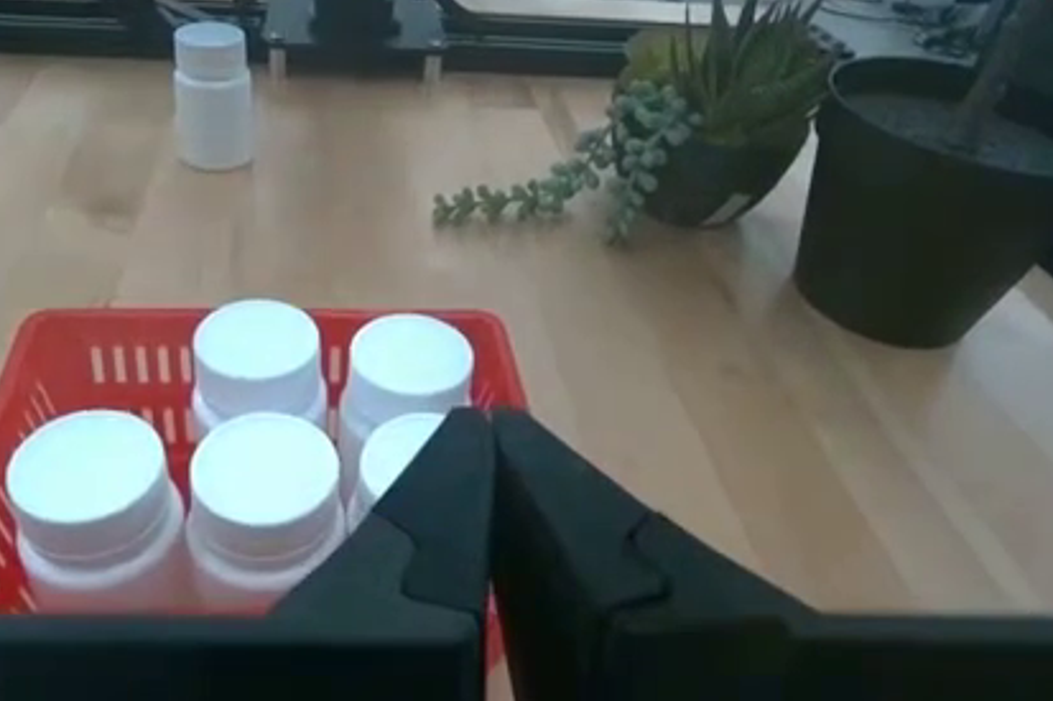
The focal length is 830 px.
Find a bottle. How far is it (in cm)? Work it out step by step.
Pixel: (268, 513)
Endpoints: (189, 513), (342, 513)
Size in pixels = 342 - 189 = 153 px
Physical size ≈ 3.7 cm
Distance from the camera = focal length * physical size / size in pixels = 830 * 3.7 / 153 = 20.1 cm
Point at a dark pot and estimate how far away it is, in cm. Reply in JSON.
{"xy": [715, 179], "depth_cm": 41.2}
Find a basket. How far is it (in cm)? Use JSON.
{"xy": [98, 358], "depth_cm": 27.0}
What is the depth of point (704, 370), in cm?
35.7
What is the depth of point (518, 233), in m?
0.431
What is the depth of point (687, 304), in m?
0.393
